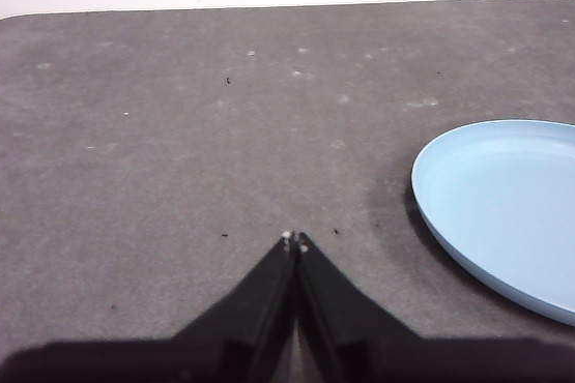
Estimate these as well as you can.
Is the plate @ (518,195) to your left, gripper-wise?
No.
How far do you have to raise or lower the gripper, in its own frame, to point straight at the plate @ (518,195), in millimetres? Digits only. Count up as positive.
-72
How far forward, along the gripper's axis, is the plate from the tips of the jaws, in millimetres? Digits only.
188
